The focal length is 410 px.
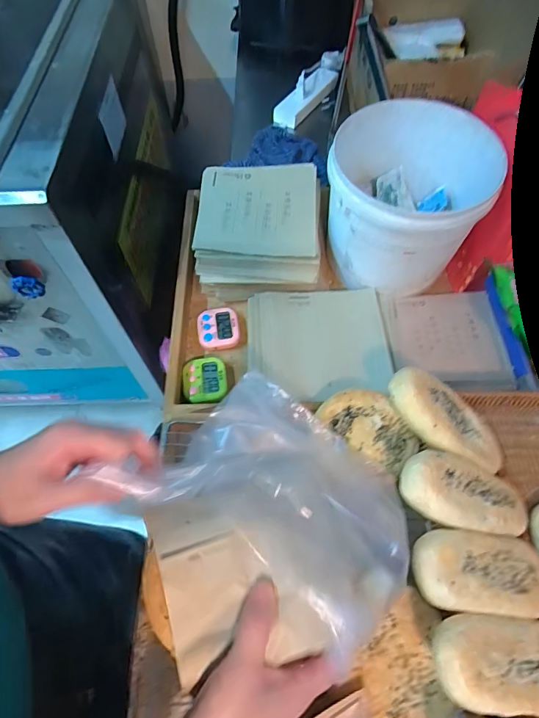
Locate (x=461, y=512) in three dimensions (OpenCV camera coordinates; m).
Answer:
(0.177, 0.142, 0.377)

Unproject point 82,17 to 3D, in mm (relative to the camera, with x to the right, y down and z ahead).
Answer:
(-377, -687, 826)

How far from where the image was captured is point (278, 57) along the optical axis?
962 mm

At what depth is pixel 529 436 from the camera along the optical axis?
48.1 centimetres

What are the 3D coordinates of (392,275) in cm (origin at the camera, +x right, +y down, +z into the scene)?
(17.7, -12.0, 59.1)

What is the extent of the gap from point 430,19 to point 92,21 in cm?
69.3

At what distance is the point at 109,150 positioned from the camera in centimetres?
86.8

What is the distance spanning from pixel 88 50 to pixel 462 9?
0.765 meters

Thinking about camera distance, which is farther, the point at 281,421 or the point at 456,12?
the point at 456,12

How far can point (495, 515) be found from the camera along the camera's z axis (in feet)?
1.280

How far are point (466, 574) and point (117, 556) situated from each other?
547mm

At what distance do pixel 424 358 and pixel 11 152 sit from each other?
70.8 centimetres

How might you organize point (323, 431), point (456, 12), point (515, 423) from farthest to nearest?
point (456, 12) > point (515, 423) > point (323, 431)

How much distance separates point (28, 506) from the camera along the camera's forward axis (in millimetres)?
271

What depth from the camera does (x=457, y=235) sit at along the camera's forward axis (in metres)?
0.510

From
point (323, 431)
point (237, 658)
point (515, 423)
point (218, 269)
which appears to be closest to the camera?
point (237, 658)

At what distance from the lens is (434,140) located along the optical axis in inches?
23.01

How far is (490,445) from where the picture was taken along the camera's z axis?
44.4 centimetres

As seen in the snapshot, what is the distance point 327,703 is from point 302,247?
1.616 ft

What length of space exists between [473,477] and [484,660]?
147 millimetres

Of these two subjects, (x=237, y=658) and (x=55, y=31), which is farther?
(x=55, y=31)

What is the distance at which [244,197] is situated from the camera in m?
0.609

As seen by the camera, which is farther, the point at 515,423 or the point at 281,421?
the point at 515,423
